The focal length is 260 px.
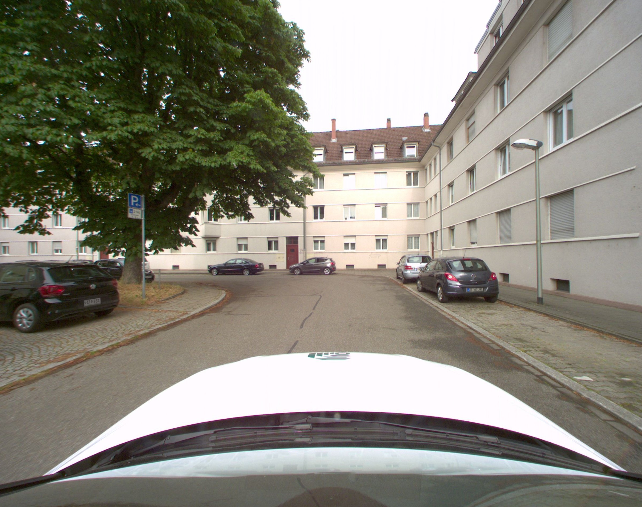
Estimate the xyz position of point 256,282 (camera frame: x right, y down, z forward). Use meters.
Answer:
(-3.84, 1.71, 15.46)

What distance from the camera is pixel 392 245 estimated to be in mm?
24609

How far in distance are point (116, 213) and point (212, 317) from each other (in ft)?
23.0

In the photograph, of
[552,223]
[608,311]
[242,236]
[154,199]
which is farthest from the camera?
[242,236]

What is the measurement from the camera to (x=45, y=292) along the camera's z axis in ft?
18.1

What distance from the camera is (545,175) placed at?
8872 mm

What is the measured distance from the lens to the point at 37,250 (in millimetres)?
29667

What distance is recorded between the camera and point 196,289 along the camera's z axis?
11920 millimetres

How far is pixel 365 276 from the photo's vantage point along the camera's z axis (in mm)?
18553

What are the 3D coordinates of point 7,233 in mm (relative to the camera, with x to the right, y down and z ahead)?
(-35890, -2247, 30244)

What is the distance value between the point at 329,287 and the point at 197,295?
5.59 meters

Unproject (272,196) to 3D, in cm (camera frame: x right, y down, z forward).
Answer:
(-227, -262, 1201)

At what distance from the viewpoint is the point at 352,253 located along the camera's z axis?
2508cm

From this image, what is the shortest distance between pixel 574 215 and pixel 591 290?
88.3 inches

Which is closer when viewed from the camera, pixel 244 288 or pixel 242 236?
pixel 244 288

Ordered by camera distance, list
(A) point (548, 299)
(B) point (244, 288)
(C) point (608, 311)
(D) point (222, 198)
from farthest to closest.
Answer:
1. (D) point (222, 198)
2. (B) point (244, 288)
3. (A) point (548, 299)
4. (C) point (608, 311)

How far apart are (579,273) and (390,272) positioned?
1409cm

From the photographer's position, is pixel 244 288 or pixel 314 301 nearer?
pixel 314 301

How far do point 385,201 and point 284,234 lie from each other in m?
10.4

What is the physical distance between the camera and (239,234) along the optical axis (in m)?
26.5

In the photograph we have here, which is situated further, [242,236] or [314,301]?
[242,236]

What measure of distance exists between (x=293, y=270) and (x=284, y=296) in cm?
1182

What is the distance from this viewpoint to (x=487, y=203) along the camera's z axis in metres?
12.9
